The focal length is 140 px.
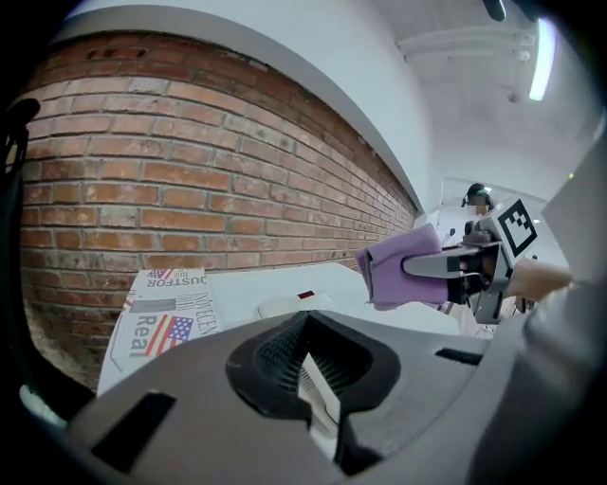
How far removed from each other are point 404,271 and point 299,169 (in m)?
0.474

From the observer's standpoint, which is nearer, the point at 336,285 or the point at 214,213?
the point at 214,213

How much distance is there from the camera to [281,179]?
464 millimetres

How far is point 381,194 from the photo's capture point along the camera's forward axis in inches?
38.53

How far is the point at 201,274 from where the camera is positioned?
0.310 meters

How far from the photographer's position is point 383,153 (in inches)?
28.38

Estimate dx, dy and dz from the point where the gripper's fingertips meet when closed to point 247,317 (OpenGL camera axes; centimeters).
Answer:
(-12.8, -10.6, -15.7)

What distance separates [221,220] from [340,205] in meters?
0.537

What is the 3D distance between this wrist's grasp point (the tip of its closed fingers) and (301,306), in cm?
14.6

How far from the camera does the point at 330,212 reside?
2.179 feet

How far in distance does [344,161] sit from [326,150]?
13.3 cm

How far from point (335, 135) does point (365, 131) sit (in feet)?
0.534

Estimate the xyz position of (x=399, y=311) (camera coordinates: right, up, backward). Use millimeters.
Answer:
(297, -219, -375)

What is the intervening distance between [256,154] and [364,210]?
71.5cm

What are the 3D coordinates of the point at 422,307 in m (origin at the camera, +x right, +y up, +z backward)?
(0.425, -0.239, -0.404)

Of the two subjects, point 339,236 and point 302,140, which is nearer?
point 302,140

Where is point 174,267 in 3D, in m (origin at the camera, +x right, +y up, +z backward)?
(-0.367, -0.074, -0.317)

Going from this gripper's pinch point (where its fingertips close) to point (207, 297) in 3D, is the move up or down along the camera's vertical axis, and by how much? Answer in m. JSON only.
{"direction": "down", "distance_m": 0.058}

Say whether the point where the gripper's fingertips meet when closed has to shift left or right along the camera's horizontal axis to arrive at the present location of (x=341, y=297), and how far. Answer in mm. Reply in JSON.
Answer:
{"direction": "right", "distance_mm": 107}

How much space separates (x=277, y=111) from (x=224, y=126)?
0.621 feet

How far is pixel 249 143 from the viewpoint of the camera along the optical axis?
0.364m

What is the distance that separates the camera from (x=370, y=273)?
20.3 centimetres

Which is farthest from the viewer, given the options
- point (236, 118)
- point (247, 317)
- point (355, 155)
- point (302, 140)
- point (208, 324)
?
point (355, 155)

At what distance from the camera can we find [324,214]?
642 mm

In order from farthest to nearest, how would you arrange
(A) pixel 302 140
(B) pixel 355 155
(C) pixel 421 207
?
1. (C) pixel 421 207
2. (B) pixel 355 155
3. (A) pixel 302 140

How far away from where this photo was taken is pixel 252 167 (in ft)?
1.288
